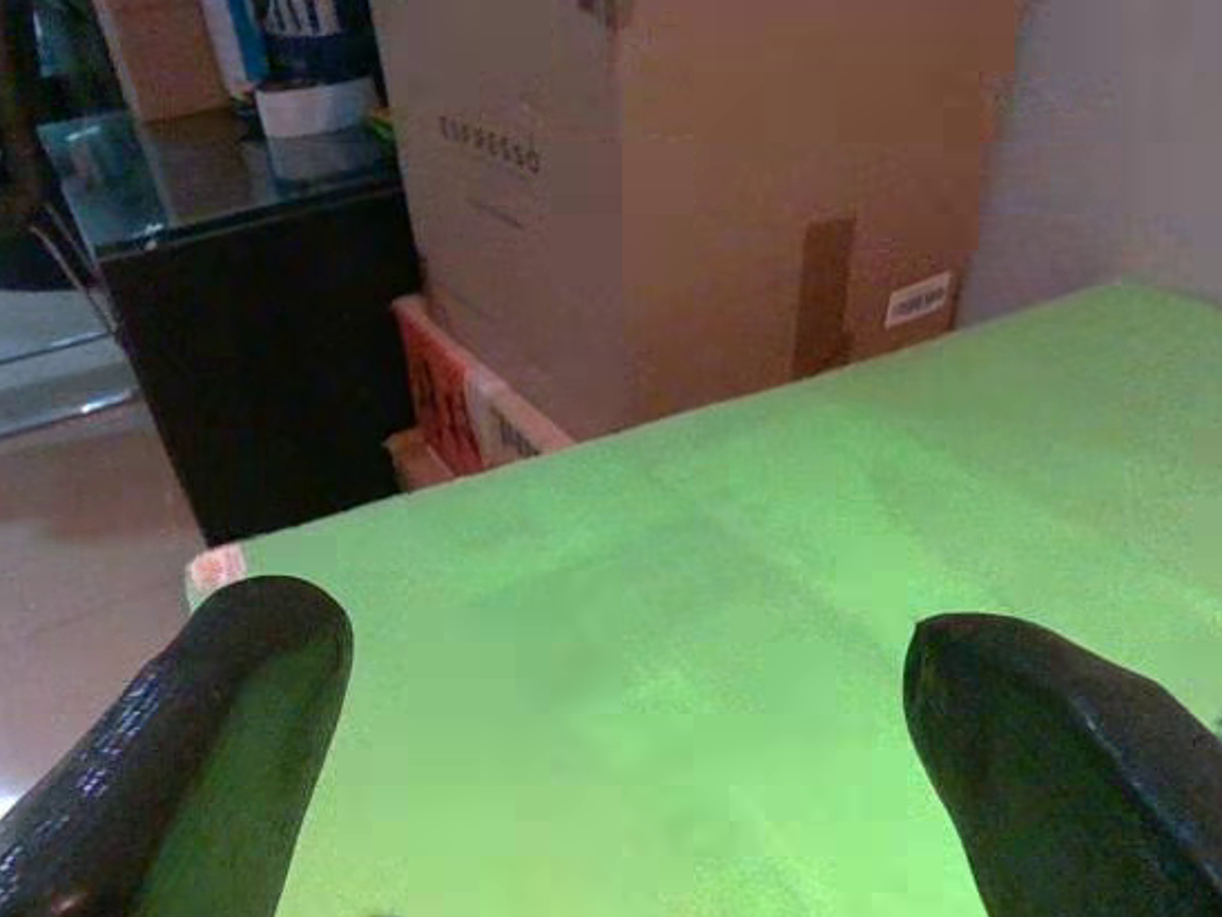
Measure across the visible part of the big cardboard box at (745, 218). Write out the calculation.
Real size ~ 43.4 cm
Endpoints: (413, 218), (977, 218)
Apparent size = 977 - 413 = 564 px
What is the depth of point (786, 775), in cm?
28.6
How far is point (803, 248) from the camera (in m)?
0.57
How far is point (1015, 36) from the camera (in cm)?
57.3
